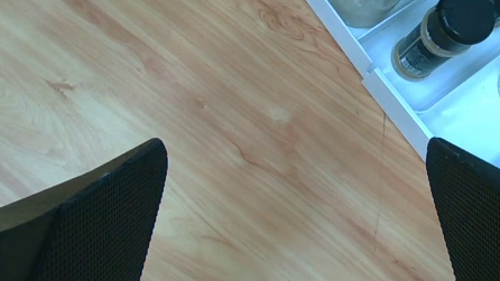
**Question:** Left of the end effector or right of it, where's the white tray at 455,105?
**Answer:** right

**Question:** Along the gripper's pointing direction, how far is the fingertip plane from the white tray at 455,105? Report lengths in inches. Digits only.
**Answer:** 6.4

